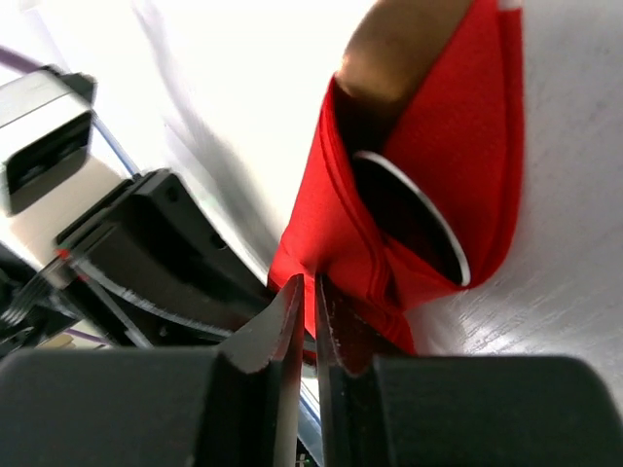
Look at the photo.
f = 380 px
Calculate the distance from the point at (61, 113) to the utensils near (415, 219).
14.1cm
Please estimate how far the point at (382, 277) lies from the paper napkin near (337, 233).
1.8cm
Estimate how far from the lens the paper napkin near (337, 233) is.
11.1cm
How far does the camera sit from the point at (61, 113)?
14.7cm
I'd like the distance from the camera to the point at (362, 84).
8.2cm
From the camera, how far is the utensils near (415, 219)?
9.5cm
